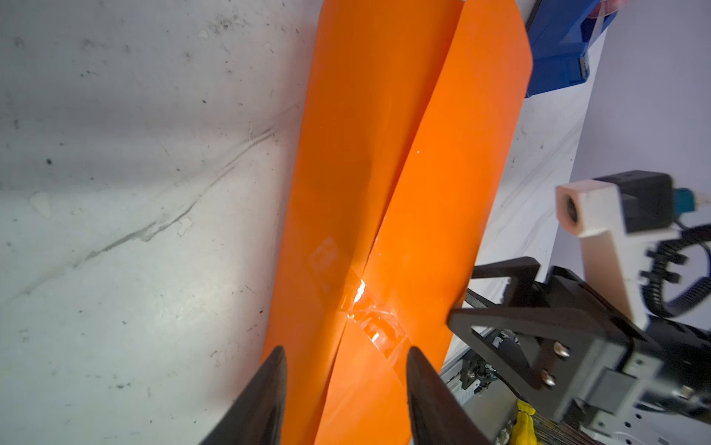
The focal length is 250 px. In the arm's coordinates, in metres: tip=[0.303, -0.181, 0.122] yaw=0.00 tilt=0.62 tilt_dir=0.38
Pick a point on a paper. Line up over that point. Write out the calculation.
Paper: pixel (384, 173)
Going straight down, the gripper lands at: (263, 263)
Gap right in the image ≈ 0.036 m
Gap up in the image ≈ 0.064 m
Image right, in the arm's axes = (cos(yaw), sin(yaw)) = (cos(0.00), sin(0.00)) = (1.000, 0.000)
Image up, in the arm's axes = (-sin(yaw), cos(yaw)) = (0.000, 1.000)
Move = gap right * image right + gap up * image up = 0.036 * (1.000, 0.000) + 0.064 * (0.000, 1.000) = (0.036, 0.064) m
Target = tip + move = (0.303, -0.181) + (0.036, 0.064) = (0.339, -0.117) m
Length of the move = sqrt(0.036^2 + 0.064^2) = 0.073 m
Lined up before moving (within 0.02 m)? 0.073 >= 0.02, so no
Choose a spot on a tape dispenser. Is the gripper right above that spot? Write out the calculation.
Tape dispenser: pixel (557, 50)
Going straight down, the gripper lands at: (263, 263)
Gap right in the image ≈ 0.310 m
Gap up in the image ≈ 0.173 m
Image right, in the arm's axes = (cos(yaw), sin(yaw)) = (cos(0.00), sin(0.00)) = (1.000, 0.000)
Image up, in the arm's axes = (-sin(yaw), cos(yaw)) = (0.000, 1.000)
Move = gap right * image right + gap up * image up = 0.310 * (1.000, 0.000) + 0.173 * (0.000, 1.000) = (0.310, 0.173) m
Target = tip + move = (0.303, -0.181) + (0.310, 0.173) = (0.613, -0.008) m
Length of the move = sqrt(0.310^2 + 0.173^2) = 0.355 m
Lined up (within 0.02 m)? 0.355 >= 0.02, so no
